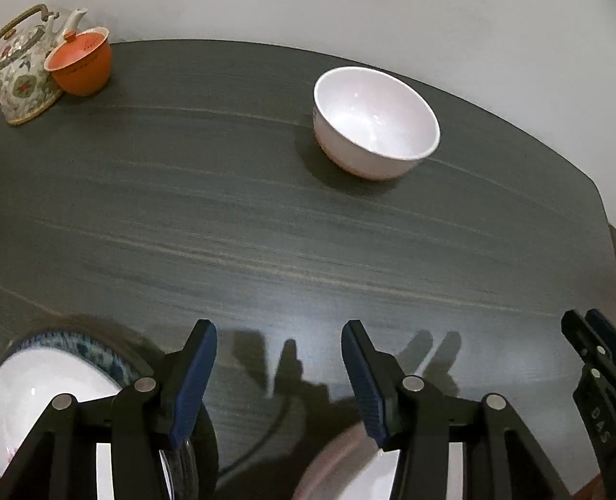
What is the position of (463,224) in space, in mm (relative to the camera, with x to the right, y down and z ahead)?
(153, -25, 263)

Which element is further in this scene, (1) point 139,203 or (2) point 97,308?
(1) point 139,203

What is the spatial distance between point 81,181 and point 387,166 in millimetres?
266

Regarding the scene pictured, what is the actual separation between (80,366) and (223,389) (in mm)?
97

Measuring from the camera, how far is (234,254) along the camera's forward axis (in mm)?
214

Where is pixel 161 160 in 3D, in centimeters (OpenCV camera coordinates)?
(-12.8, -8.0, 23.0)

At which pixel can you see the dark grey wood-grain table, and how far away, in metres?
(234, 230), 0.220 metres

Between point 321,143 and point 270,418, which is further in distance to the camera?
point 321,143

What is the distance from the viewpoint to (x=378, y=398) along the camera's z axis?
76 millimetres

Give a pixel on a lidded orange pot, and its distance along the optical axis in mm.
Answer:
(80, 62), 189 mm

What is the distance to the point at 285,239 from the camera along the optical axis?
22.5 centimetres

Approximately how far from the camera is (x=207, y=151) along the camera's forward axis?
241mm

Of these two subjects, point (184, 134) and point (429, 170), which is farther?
point (429, 170)

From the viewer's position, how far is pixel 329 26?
0.956ft

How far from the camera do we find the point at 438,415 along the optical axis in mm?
66

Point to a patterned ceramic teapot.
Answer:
(21, 69)

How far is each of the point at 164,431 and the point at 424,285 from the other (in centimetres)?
21.9

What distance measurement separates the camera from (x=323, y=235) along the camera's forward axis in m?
0.23

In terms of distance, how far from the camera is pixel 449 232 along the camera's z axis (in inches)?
10.10

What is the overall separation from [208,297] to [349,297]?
0.334ft
